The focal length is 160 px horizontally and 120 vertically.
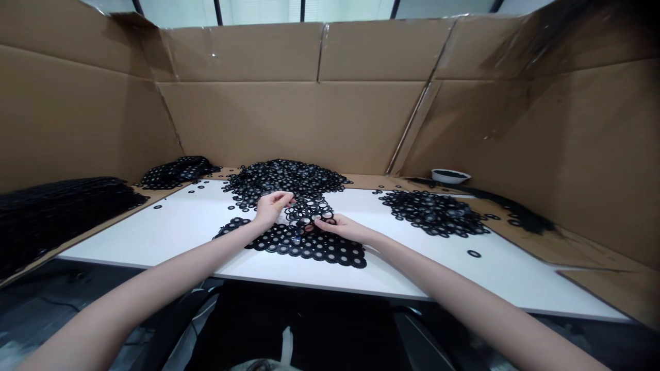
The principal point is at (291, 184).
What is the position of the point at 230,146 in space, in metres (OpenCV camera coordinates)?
(-0.278, -0.231, 0.740)

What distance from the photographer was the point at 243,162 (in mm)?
775

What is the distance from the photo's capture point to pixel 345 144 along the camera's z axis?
64.3 cm

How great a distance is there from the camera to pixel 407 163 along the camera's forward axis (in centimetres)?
65.5

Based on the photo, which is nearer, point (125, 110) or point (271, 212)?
point (271, 212)

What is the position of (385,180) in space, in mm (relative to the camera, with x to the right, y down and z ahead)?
(389, -18, 659)

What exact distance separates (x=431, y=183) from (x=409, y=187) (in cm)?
11.6

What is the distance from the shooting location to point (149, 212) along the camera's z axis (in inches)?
16.51

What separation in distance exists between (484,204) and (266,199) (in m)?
0.645

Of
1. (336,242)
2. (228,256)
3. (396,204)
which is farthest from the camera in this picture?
(396,204)

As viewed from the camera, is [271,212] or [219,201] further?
[219,201]

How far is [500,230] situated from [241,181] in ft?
2.333

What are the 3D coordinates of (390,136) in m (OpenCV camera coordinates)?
(0.382, -0.244, 0.621)

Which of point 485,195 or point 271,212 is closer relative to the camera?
point 271,212

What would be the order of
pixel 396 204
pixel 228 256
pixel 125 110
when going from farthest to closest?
pixel 125 110
pixel 396 204
pixel 228 256

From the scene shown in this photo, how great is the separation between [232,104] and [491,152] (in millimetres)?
962

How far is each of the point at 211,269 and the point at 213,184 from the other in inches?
16.61

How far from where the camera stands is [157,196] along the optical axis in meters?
0.500

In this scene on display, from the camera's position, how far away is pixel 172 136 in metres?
0.706

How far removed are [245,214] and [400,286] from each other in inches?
13.69

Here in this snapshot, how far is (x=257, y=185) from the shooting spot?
20.29 inches

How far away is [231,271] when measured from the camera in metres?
0.263

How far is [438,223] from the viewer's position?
0.381 m
